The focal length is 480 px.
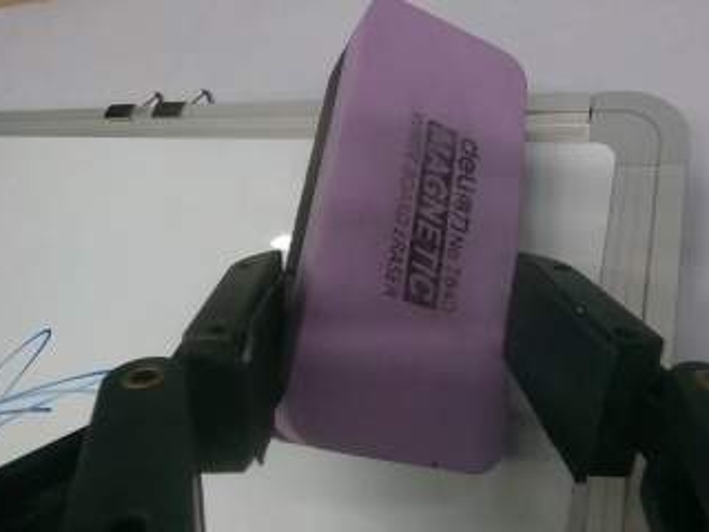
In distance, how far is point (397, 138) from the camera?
105 millimetres

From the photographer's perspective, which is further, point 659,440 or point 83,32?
point 83,32

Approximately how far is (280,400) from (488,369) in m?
0.04

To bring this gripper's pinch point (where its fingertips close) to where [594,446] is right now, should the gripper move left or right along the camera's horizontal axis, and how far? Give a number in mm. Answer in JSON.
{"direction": "right", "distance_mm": 29}

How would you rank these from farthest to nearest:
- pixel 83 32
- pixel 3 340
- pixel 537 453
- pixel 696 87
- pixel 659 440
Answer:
pixel 83 32 > pixel 3 340 > pixel 696 87 > pixel 537 453 > pixel 659 440

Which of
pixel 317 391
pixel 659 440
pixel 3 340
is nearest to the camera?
pixel 659 440

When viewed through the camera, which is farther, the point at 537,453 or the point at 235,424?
the point at 537,453

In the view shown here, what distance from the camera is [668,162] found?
0.442 ft

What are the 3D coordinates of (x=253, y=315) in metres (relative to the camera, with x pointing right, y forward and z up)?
(-0.016, 0.078, -0.008)

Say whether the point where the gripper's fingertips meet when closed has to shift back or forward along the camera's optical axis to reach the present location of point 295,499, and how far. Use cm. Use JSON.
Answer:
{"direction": "forward", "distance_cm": 2.3}

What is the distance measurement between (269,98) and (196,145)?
0.04 meters

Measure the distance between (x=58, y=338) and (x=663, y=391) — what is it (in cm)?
20.8

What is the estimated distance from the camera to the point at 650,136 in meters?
0.14

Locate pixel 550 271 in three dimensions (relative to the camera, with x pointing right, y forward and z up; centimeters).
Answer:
(3.6, 9.0, -0.1)

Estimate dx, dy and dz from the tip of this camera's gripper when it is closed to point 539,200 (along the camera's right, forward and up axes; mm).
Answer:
(48, 32, 26)

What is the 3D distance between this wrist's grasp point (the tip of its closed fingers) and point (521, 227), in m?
0.06

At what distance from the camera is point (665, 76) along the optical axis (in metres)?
0.15

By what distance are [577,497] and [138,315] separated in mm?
157

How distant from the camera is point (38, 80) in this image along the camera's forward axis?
30.7cm

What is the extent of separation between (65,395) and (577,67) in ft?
0.73

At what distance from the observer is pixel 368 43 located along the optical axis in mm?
118

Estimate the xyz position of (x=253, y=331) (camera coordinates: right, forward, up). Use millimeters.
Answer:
(-16, 76, -10)

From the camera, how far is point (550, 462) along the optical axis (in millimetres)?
117

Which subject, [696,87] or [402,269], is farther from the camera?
[696,87]

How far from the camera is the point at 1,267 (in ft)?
0.75

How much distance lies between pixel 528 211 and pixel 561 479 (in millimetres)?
73

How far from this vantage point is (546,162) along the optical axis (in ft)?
0.48
